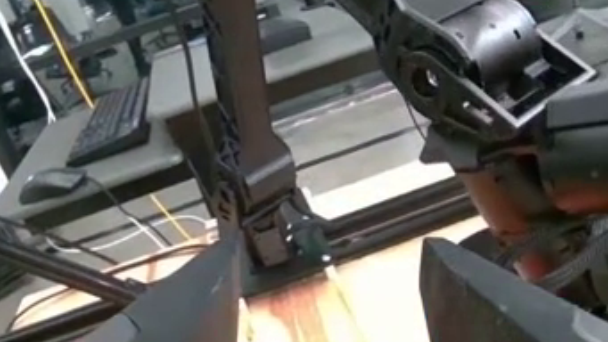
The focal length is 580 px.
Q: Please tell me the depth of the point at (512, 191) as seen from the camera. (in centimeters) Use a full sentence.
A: The camera sees the point at (512, 191) at a depth of 31.2 centimeters.
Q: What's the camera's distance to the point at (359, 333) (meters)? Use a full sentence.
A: Seen from the camera, the point at (359, 333) lies at a depth of 0.547 meters.
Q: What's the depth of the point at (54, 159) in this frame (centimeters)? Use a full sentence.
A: The distance from the camera to the point at (54, 159) is 107.0 centimeters.
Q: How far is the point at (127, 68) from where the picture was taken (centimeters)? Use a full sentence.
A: From the viewpoint of this photo, the point at (127, 68) is 353.7 centimeters away.
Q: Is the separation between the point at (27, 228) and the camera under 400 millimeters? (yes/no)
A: no
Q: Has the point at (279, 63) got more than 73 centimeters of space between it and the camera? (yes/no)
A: yes
